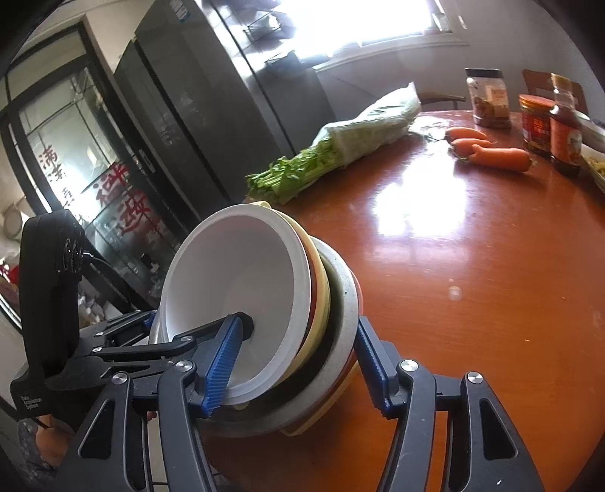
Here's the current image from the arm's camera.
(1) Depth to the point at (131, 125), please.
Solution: 107.8 centimeters.
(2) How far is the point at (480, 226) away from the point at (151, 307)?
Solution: 171.1 centimeters.
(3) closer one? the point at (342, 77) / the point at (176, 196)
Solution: The point at (342, 77).
